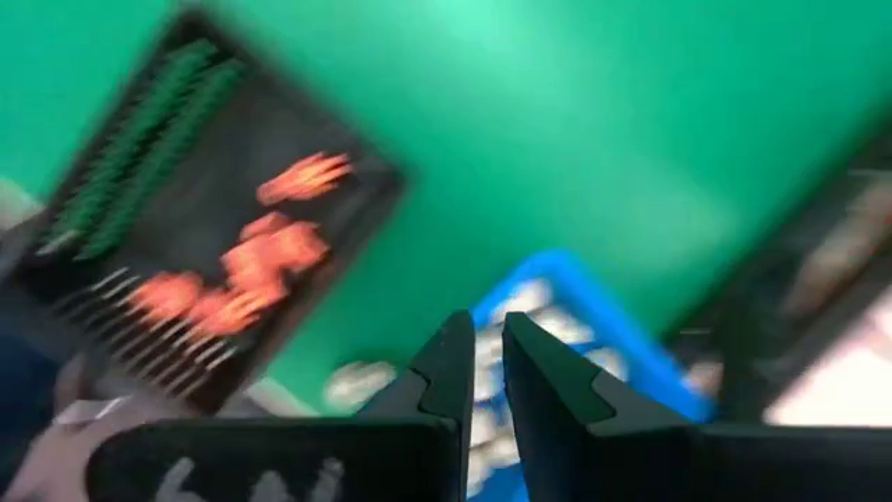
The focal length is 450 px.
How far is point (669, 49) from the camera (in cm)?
22.7
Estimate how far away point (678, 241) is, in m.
0.244
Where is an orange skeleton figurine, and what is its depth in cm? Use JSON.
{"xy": [304, 181], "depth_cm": 23.0}
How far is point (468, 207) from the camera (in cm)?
24.2
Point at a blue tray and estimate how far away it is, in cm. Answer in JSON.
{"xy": [580, 297], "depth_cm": 24.0}
